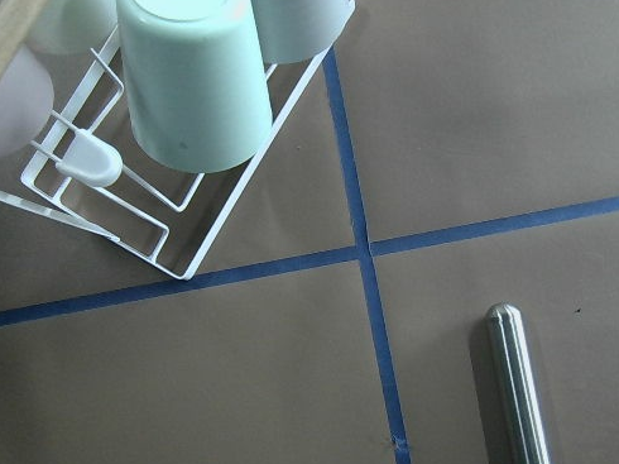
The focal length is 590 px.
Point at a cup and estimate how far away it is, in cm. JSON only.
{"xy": [201, 115], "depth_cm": 28.3}
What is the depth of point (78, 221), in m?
0.38
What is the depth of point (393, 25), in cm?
40.8
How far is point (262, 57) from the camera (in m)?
0.29
